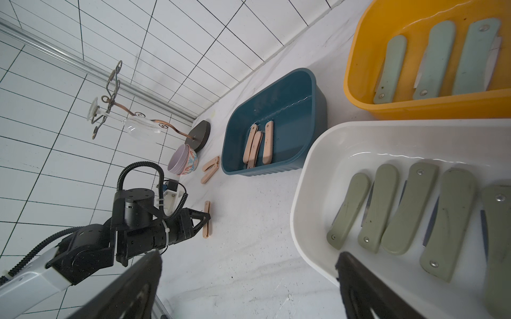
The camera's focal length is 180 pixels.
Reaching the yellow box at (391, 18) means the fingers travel 0.193m right, 0.140m up and 0.237m forward.
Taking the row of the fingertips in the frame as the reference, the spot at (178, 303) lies below it.
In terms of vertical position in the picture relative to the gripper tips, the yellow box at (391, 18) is further up.
